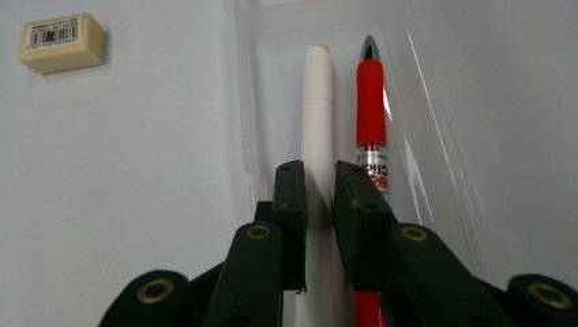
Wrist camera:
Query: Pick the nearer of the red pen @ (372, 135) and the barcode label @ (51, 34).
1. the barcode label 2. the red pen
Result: 2.
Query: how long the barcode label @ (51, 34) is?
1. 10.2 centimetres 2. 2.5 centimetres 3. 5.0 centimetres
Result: 2.
